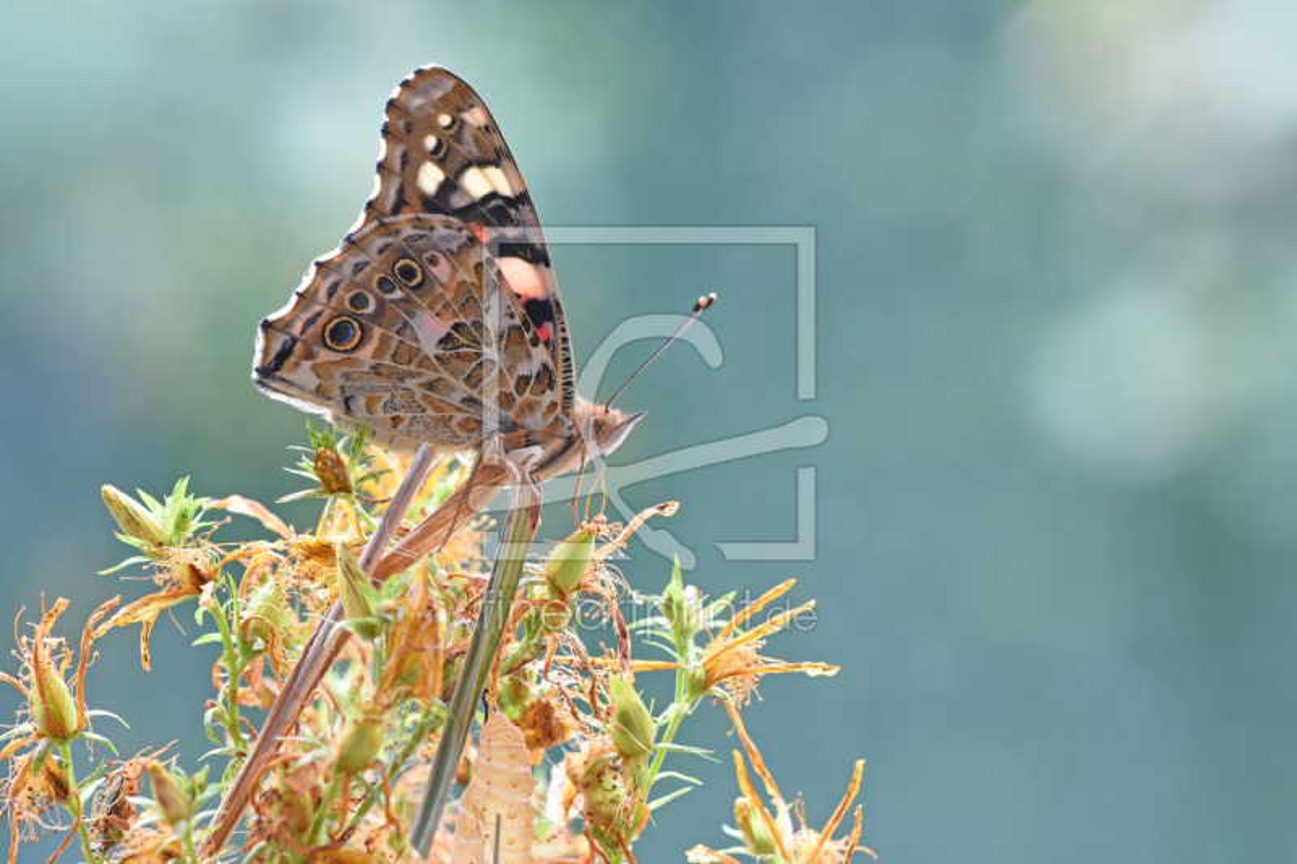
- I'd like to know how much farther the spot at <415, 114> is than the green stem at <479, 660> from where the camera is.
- About 6.4 cm.
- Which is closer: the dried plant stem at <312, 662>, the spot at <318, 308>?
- the dried plant stem at <312, 662>
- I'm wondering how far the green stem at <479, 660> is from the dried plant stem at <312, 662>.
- roughly 1.8 cm
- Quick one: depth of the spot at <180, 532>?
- Roughly 13.8 cm.
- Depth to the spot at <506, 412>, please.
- It's about 17.2 cm away.
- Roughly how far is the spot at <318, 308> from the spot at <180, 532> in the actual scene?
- Best guess: 4.0 cm.
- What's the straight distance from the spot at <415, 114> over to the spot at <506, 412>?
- roughly 4.0 cm
